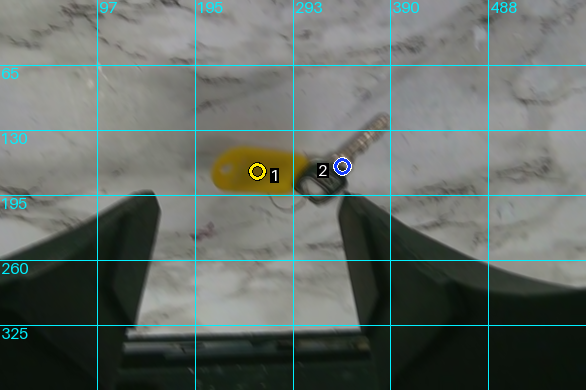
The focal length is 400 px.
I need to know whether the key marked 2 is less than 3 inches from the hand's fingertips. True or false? true
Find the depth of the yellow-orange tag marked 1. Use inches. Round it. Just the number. 7
